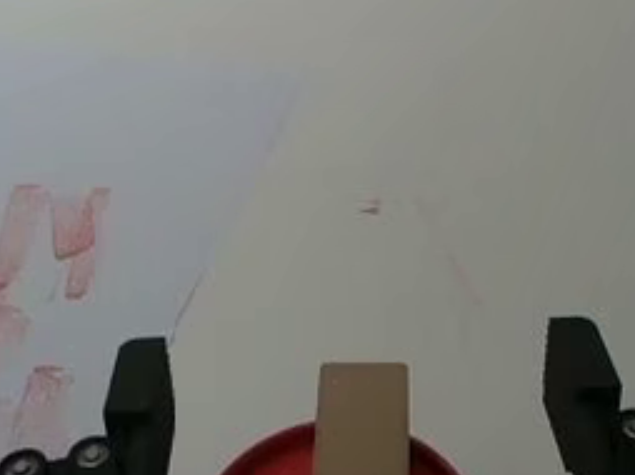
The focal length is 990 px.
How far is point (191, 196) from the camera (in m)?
0.308
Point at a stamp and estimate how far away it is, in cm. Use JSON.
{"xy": [361, 453], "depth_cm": 14.6}
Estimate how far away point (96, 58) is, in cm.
36.2
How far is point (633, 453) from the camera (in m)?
0.144
